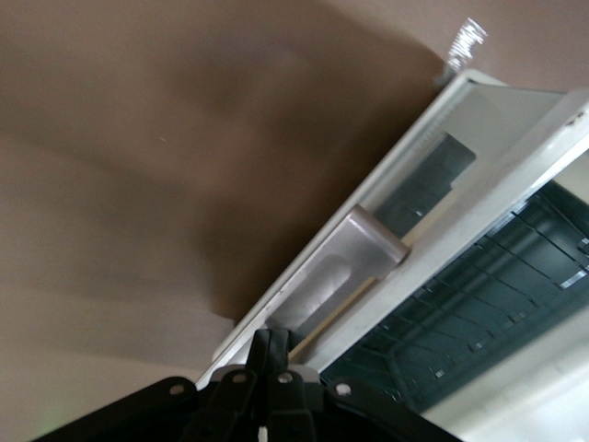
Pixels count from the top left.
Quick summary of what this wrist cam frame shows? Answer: A tilted view of an open white-framed door or drawer front with a silver handle, a dark grid-like rack inside, a brown surface to the left and black gripper parts at the bottom.
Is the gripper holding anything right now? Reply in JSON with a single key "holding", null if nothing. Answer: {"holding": null}
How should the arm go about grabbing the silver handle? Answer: Close around the bar, pull gently
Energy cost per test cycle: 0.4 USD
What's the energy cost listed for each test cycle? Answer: 0.4 USD
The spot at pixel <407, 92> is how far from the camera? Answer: 0.270 meters.
